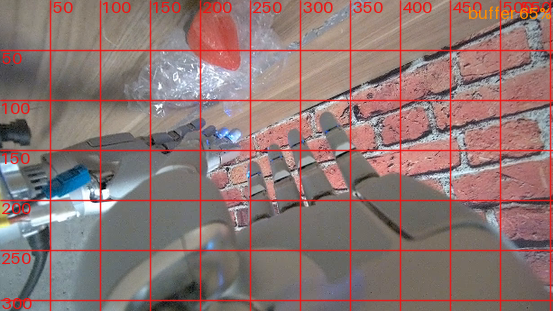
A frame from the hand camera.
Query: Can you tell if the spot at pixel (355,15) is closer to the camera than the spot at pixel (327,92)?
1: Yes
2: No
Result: 1
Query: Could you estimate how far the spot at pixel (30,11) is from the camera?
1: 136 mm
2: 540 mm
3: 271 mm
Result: 1
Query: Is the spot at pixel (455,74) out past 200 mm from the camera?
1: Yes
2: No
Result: 1
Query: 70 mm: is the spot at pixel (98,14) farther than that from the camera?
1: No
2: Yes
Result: 2
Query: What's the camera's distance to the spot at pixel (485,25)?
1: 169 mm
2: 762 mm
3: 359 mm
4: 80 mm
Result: 3
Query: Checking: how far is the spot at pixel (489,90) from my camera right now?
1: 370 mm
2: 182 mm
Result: 1
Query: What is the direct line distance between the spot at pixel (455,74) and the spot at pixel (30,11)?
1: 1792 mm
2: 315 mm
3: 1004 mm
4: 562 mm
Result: 4
